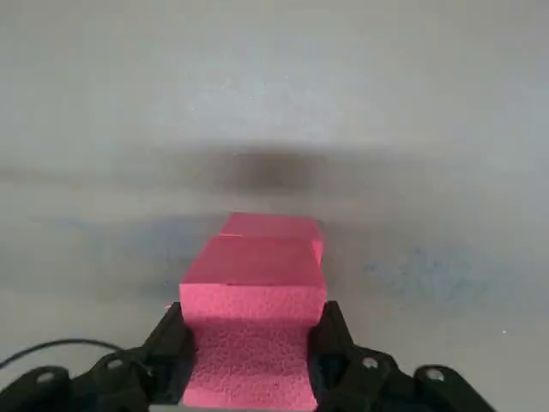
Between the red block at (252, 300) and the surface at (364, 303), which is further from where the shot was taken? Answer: The surface at (364, 303).
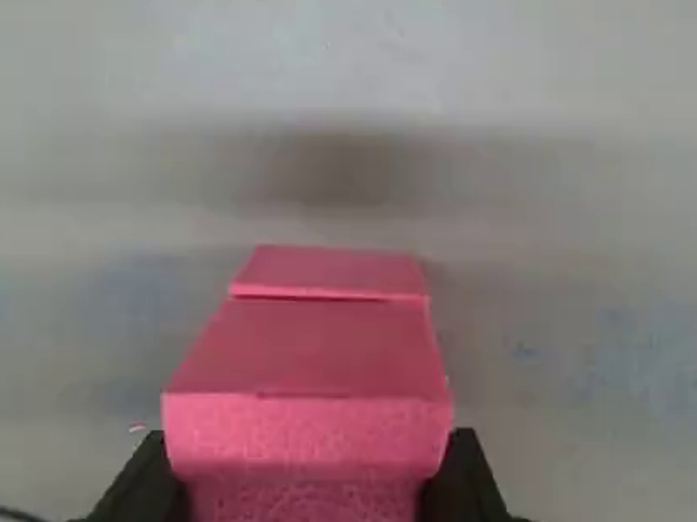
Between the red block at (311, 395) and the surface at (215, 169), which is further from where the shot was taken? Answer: The surface at (215, 169).
